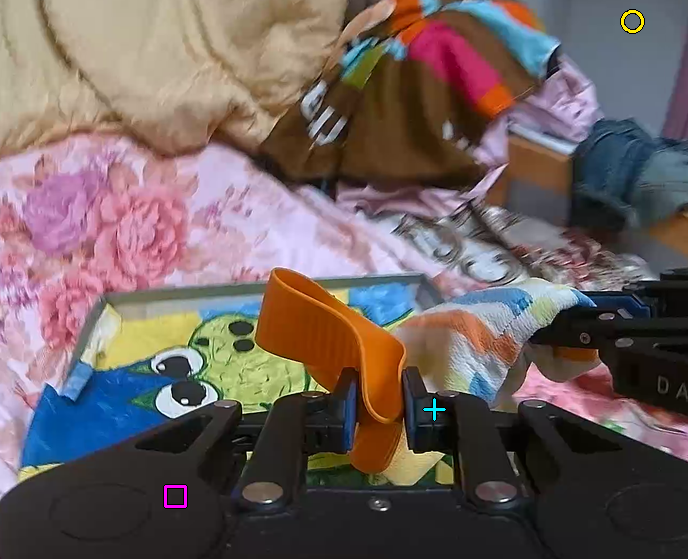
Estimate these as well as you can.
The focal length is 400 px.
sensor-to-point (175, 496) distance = 0.053 m.
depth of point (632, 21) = 1.677 m.
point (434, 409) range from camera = 0.106 m.
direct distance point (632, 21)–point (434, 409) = 2.994 m.
